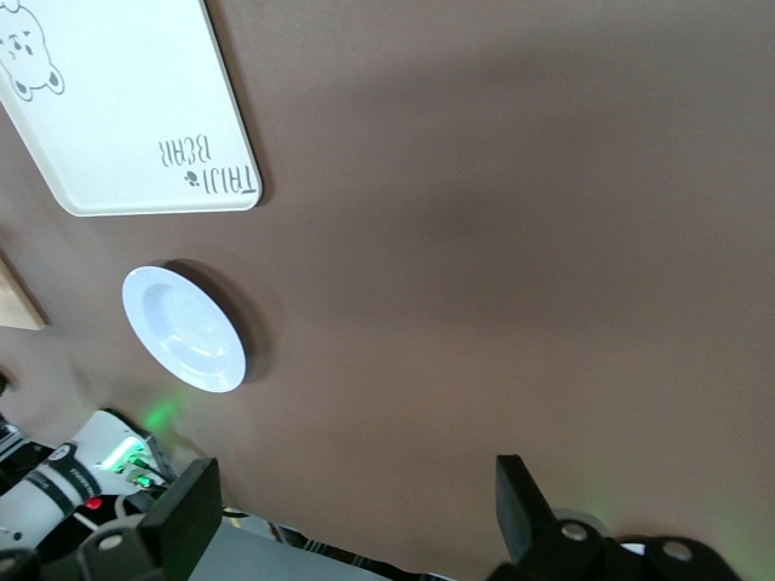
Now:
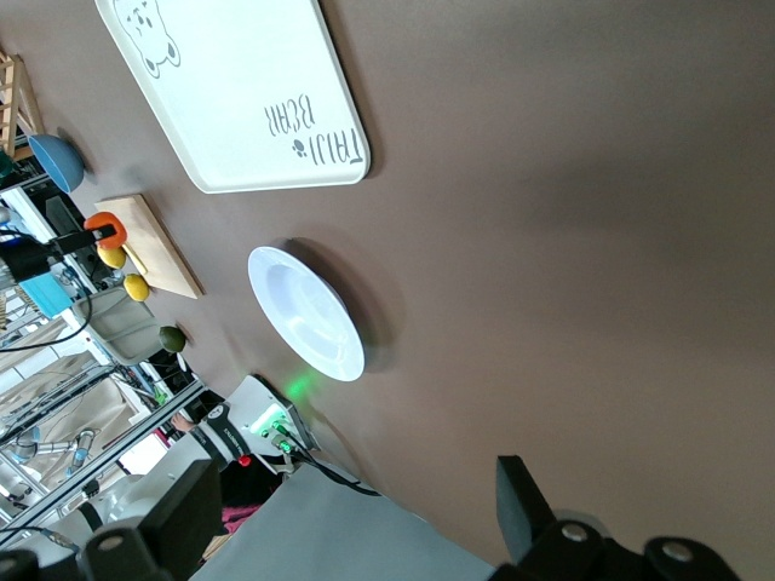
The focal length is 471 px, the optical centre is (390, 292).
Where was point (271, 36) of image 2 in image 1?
[175, 84]
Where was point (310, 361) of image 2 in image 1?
[185, 377]
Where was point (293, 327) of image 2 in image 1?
[168, 346]
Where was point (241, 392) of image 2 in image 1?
[90, 429]
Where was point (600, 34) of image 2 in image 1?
[432, 119]
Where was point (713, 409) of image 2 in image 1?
[512, 366]
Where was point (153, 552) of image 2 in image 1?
on the gripper
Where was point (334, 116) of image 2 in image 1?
[231, 154]
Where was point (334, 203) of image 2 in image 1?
[223, 227]
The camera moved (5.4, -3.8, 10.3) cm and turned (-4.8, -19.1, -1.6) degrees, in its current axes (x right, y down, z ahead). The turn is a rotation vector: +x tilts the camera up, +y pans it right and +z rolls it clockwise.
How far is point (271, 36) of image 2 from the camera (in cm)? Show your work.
In image 1: (175, 84)
Lens distortion: small
With the camera's turn undone = (175, 84) rotated by (4.8, 19.1, 1.6) degrees = (346, 52)
Parallax in x = 346 − 271 = 75 px
Pixels from centre = 346 − 390 = -44 px
Depth = (focal length × move right − pixels from centre × move ahead) ÷ parallax = (471 × 5.4 − (-44) × 10.3) ÷ 75 = (2543.4 − (-453.2)) ÷ 75 = 2996.6 ÷ 75 = 40.0 cm
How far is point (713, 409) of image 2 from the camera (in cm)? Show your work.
In image 1: (512, 366)
Lens distortion: small
With the camera's turn undone = (512, 366) rotated by (4.8, 19.1, 1.6) degrees = (699, 340)
Parallax in y = 340 − 409 = -69 px
Pixels from centre = 340 − 292 = 48 px
Depth = (focal length × move down − pixels from centre × move ahead) ÷ parallax = (471 × (-3.8) − 48 × 10.3) ÷ (-69) = (-1789.8 − 494.4) ÷ (-69) = -2284.2 ÷ (-69) = 33.1 cm
